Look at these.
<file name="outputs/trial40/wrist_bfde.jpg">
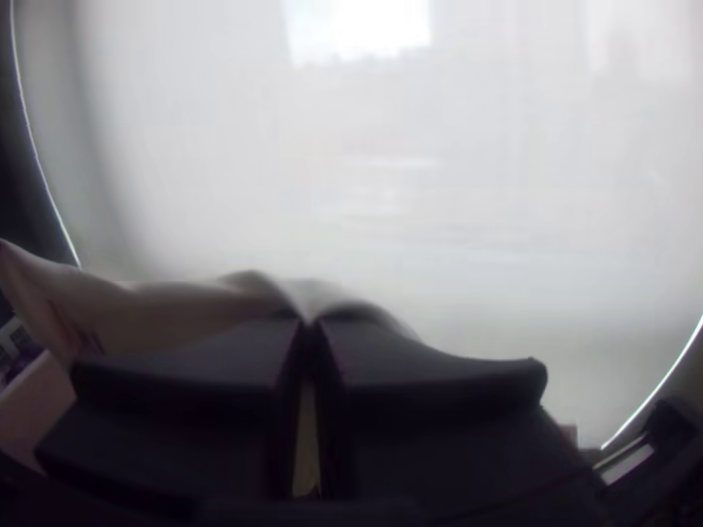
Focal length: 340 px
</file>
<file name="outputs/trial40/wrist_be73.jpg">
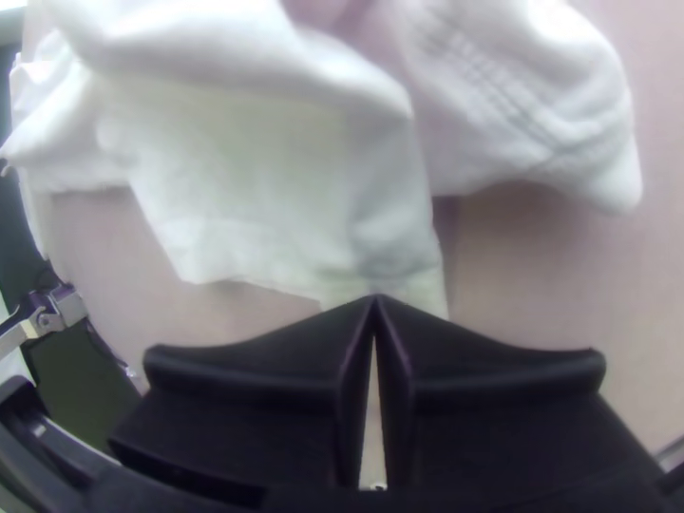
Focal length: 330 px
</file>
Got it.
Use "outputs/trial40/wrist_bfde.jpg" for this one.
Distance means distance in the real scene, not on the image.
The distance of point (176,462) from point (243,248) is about 617 millimetres.
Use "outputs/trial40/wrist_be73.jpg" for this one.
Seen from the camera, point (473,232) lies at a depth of 108 millimetres.
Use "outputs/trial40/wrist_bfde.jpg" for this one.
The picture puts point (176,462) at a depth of 31 millimetres.
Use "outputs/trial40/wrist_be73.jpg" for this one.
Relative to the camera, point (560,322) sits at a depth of 107 millimetres.
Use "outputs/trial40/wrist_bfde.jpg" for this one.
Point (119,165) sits 607 millimetres from the camera.
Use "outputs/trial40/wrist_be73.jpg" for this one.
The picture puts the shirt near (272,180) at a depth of 131 millimetres.
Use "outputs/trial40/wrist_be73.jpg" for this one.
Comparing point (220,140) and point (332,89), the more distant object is point (220,140).
